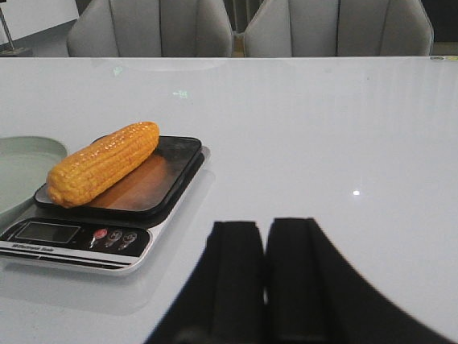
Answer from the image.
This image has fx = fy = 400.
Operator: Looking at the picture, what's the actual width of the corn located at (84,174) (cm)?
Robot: about 4.4 centimeters
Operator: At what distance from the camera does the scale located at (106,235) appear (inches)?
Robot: about 13.8 inches
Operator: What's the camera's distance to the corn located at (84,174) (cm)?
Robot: about 36.1 centimeters
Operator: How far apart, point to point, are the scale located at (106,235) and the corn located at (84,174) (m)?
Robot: about 0.059 meters
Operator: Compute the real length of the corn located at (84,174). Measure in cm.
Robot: about 13.3 centimeters
